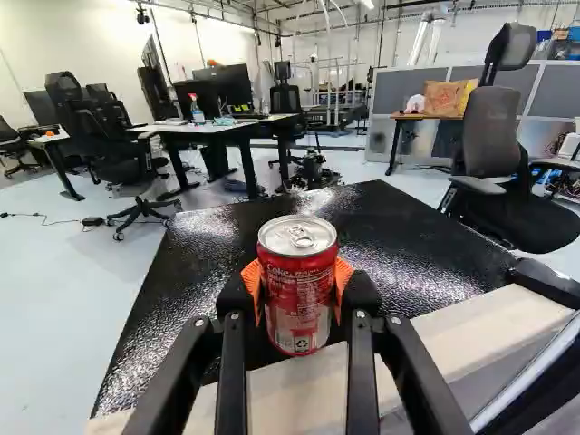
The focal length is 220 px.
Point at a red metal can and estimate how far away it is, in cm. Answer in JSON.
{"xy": [296, 244], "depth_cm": 14.4}
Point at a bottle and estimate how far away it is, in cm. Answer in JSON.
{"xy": [198, 118], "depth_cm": 181.9}
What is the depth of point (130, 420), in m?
0.077
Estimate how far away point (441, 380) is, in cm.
9.1
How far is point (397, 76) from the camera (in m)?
2.736
